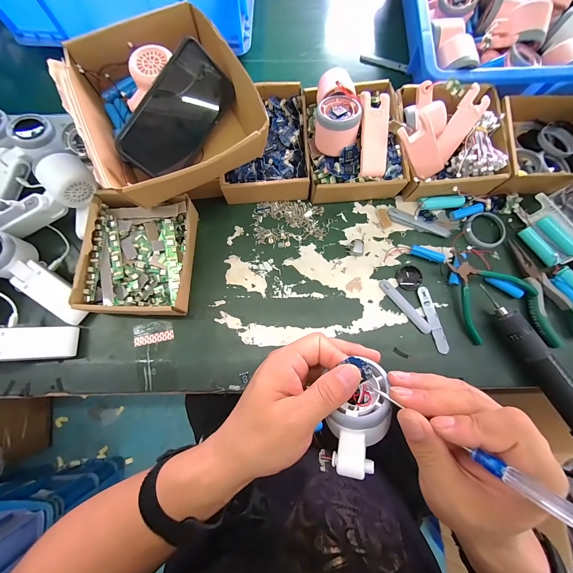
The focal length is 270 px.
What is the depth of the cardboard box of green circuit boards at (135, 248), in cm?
38.5
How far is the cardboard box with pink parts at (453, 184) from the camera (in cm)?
40.7
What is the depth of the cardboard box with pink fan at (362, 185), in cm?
40.1
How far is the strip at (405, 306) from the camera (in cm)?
39.6
